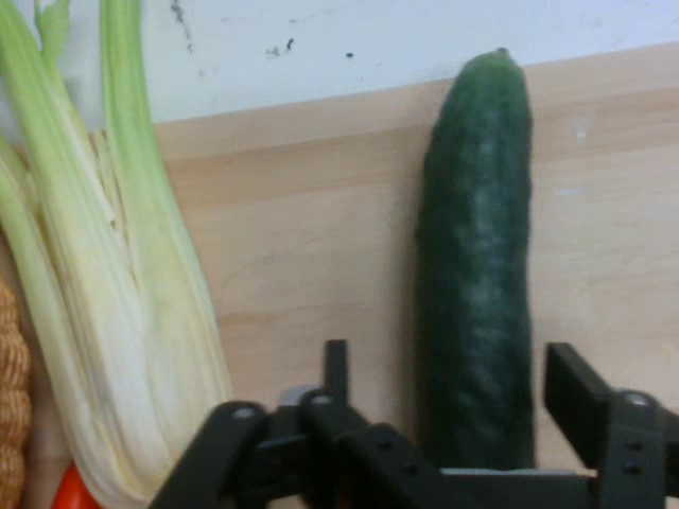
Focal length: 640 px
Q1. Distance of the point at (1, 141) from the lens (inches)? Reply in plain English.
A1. In camera coordinates, the point at (1, 141) has a depth of 11.4 in.

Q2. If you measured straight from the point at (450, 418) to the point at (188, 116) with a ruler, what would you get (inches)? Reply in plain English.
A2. The segment joining the point at (450, 418) and the point at (188, 116) has a length of 7.7 in.

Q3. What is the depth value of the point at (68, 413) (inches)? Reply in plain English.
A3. The distance from the camera to the point at (68, 413) comes out to 8.6 in.

